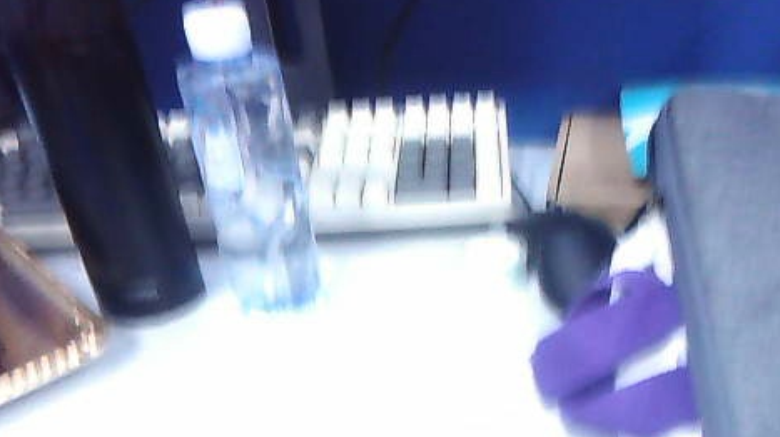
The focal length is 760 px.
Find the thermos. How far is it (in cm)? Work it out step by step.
Position in the image: (99, 124)
Edges: (41, 136), (149, 97)
Apparent size = √((149 − 41)² + (136 − 97)²) = 115 px
True size ≈ 6.0 cm
Depth = focal length × true size ÷ apparent size = 760 × 6.0 ÷ 115 = 39.7 cm
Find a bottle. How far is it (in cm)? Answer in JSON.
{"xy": [249, 174], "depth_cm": 41.9}
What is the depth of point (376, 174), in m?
0.549
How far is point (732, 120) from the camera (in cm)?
44.0
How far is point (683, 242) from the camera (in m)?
0.377
